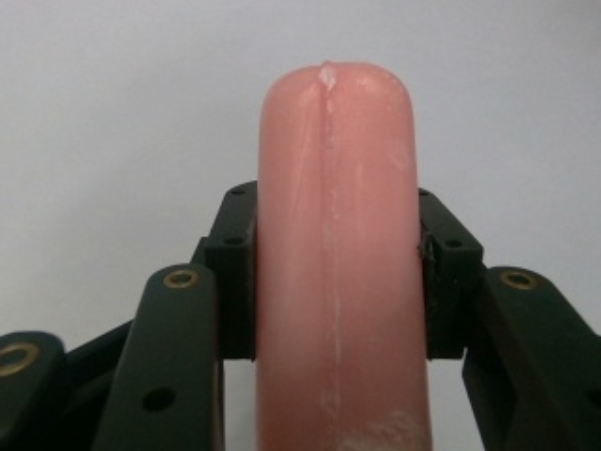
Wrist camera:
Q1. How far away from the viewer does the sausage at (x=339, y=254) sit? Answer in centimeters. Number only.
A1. 7.5

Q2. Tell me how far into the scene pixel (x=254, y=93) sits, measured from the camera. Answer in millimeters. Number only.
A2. 208

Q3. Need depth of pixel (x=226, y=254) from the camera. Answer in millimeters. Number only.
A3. 79

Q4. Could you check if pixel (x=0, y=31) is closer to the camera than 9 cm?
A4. nope

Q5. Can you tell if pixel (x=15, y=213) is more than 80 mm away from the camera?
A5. yep

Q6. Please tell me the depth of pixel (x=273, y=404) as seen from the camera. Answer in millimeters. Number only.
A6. 74

